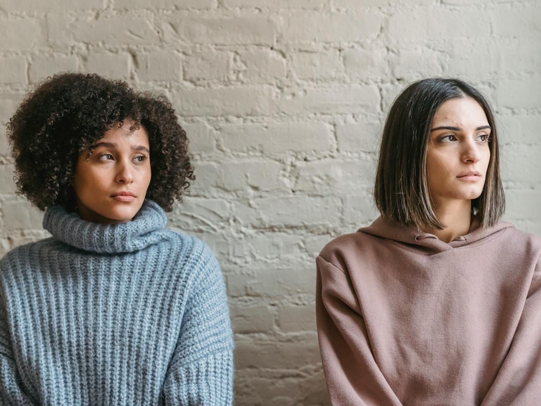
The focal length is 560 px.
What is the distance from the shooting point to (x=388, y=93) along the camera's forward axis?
1682 millimetres

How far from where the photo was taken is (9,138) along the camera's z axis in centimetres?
149

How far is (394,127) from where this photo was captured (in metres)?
1.40

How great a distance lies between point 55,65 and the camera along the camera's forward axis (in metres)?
1.69

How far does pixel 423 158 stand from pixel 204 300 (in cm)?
63

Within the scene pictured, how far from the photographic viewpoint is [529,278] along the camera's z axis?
1303 millimetres

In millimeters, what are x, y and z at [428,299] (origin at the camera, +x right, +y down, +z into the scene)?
(368, 225, 1315)

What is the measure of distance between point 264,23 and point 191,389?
1.06 metres

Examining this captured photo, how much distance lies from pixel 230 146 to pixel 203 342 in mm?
616

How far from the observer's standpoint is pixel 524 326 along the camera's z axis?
4.17ft

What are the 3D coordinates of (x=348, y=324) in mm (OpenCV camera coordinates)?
(183, 287, 1326)

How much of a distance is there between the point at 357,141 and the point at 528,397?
821 mm

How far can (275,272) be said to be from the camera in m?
1.69

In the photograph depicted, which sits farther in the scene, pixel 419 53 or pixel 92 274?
pixel 419 53

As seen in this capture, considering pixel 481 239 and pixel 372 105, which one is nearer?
pixel 481 239

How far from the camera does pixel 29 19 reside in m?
1.69

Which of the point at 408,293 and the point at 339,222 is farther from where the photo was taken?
the point at 339,222

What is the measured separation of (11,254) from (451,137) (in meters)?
1.13

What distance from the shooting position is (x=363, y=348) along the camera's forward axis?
4.24 feet

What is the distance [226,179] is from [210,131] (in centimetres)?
15

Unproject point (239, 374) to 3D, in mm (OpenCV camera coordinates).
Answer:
(-92, 516, 1684)
